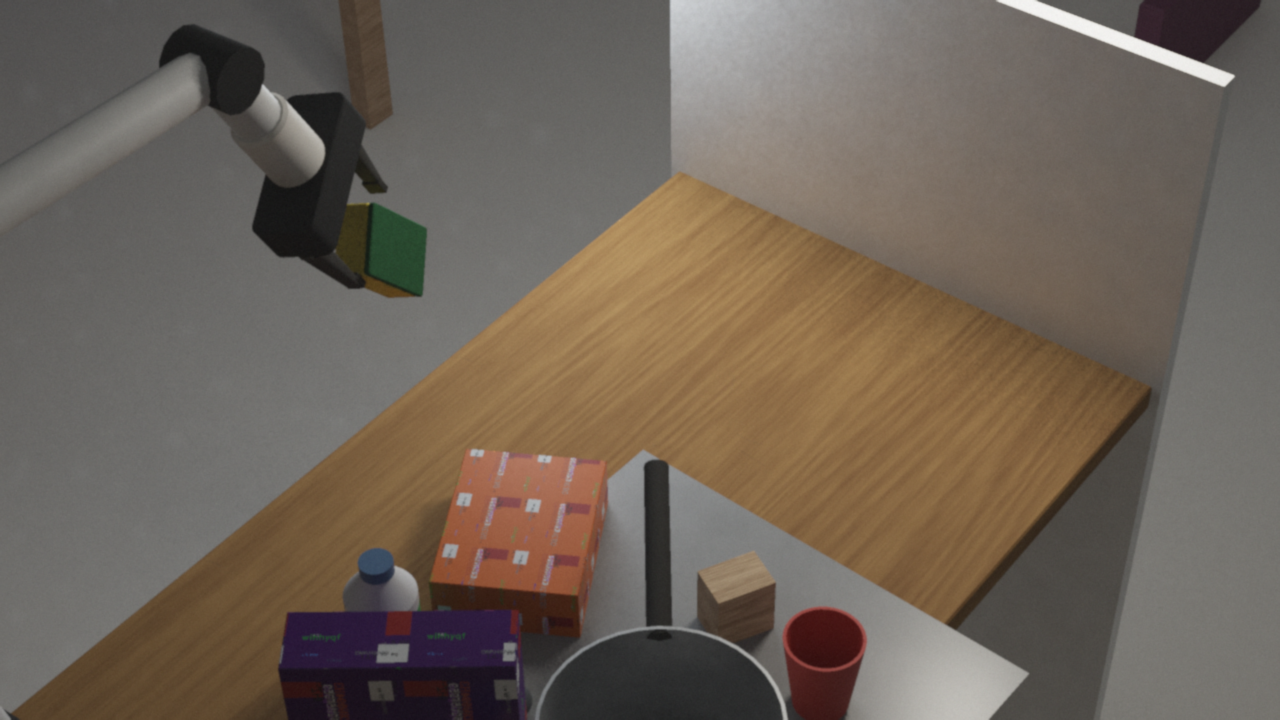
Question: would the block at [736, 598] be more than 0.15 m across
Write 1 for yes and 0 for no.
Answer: 0

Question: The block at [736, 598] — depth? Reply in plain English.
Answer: 1.85 m or so.

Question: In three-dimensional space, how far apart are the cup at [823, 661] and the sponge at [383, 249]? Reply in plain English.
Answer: 0.52 m or so.

